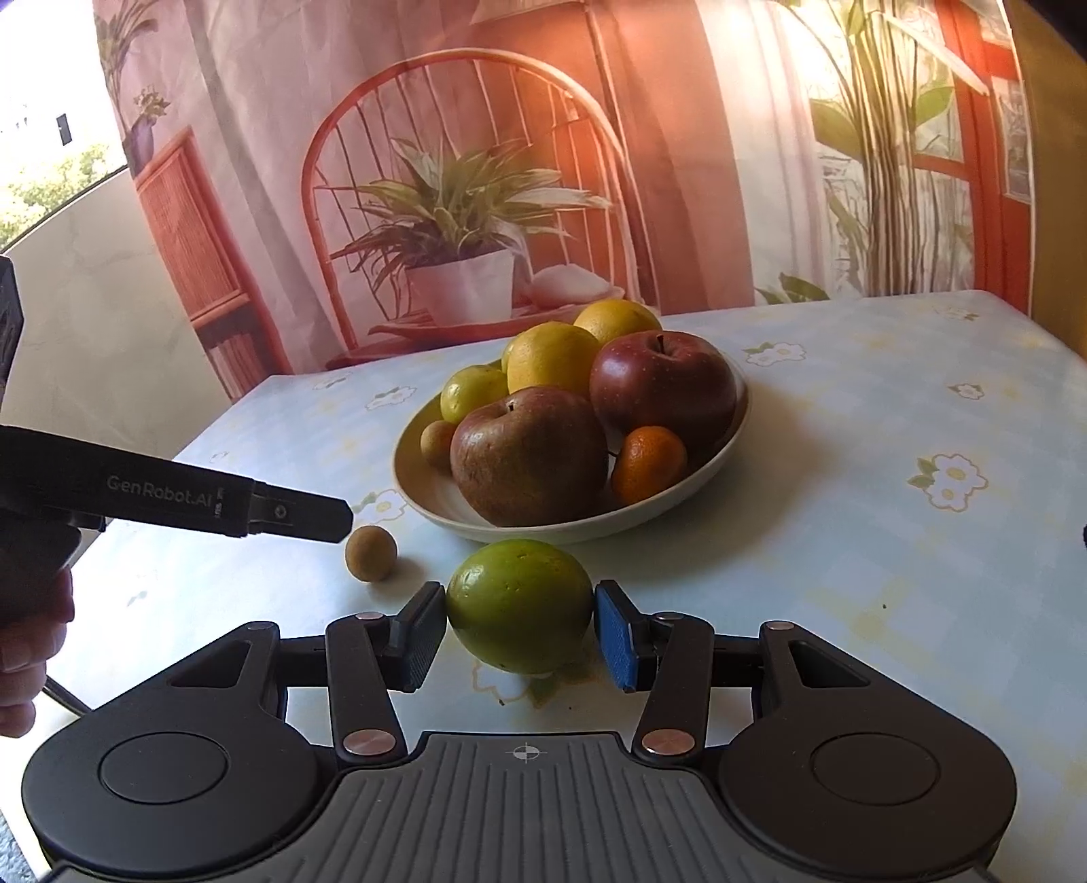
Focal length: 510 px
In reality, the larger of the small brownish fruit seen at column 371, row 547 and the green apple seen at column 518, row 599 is the green apple.
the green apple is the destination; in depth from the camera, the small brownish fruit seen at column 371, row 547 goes closer
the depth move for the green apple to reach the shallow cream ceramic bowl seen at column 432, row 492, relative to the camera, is farther
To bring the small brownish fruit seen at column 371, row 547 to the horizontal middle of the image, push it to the right.
